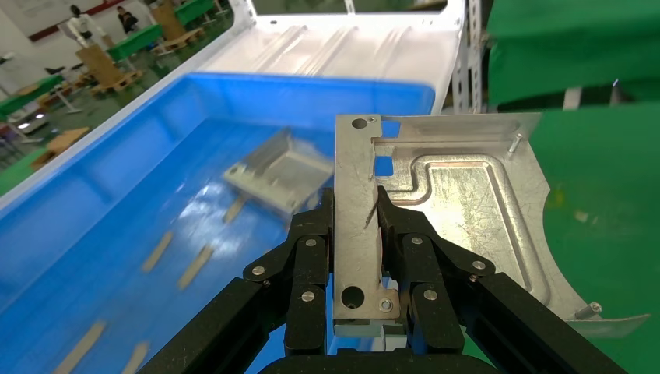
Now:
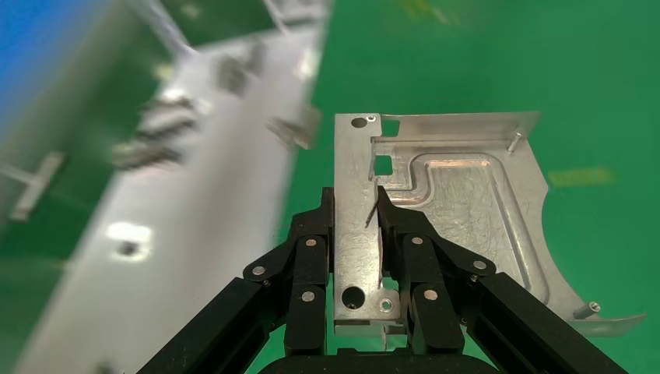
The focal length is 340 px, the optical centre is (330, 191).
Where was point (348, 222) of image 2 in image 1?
moved
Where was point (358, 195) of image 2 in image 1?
moved
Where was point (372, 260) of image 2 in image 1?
moved
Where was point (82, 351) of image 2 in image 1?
out of view
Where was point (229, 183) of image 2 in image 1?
hidden
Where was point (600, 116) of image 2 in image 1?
out of view
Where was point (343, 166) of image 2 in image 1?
moved
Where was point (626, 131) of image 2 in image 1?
out of view
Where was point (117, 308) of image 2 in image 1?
out of view
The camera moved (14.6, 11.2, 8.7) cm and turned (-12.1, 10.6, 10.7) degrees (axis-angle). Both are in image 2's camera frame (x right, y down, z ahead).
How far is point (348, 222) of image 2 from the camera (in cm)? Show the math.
Match in image 1: it moved, so can't triangulate
Estimated depth ≈ 14.8 cm
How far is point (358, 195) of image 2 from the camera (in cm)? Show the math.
Match in image 1: it moved, so can't triangulate
Estimated depth ≈ 15.7 cm
